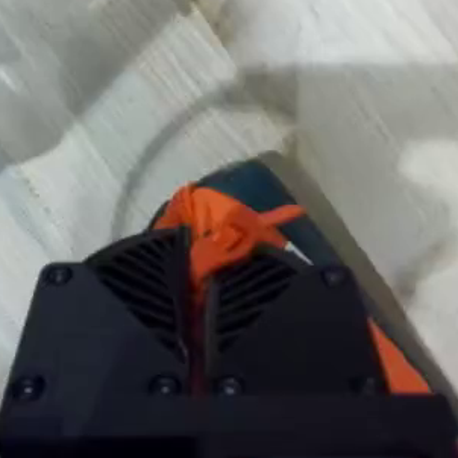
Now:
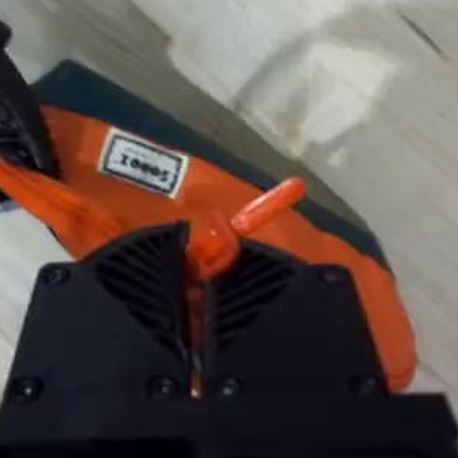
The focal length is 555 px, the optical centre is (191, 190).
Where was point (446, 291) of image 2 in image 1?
out of view
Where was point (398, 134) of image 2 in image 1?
out of view
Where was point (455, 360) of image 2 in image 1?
out of view
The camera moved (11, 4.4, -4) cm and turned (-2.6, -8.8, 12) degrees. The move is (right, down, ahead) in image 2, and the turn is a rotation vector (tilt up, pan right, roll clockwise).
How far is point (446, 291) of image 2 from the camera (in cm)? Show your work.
Match in image 1: out of view, so can't triangulate
Estimated depth ≈ 31.8 cm
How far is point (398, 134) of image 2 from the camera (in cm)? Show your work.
Match in image 1: out of view, so can't triangulate
Estimated depth ≈ 30.2 cm
